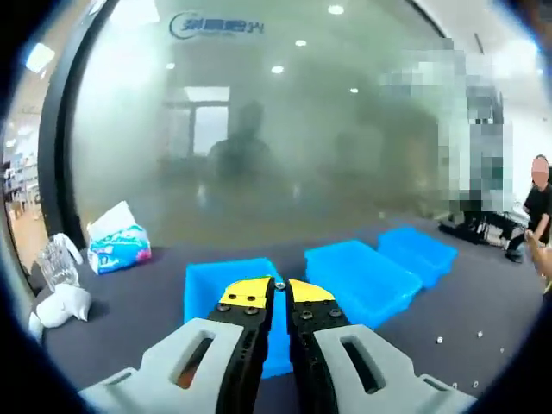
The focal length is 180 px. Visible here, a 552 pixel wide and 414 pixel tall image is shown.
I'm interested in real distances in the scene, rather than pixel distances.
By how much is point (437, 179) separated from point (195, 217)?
1025mm

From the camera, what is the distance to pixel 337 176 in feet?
1.504

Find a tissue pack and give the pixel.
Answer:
(118, 246)

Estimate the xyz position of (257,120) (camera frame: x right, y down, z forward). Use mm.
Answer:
(-51, -168, 358)

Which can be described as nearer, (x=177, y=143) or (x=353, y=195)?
(x=177, y=143)

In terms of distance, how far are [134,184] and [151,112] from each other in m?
0.157

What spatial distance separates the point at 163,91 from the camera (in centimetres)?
27.2

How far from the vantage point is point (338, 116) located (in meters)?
0.416

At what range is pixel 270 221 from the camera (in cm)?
42.8

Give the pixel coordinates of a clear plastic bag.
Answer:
[56, 263]

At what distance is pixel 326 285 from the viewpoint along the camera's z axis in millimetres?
230

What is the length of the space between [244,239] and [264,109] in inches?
11.61

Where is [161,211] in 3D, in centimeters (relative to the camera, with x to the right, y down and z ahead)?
(-26.1, 2.5, 33.6)

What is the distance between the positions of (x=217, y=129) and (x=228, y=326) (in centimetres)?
35.8

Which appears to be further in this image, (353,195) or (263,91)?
(353,195)

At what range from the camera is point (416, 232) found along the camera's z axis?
1.172ft

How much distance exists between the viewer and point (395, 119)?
485 mm

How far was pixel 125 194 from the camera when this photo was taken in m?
0.295

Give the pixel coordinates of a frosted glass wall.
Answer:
(259,129)

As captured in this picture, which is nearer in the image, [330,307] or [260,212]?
[330,307]
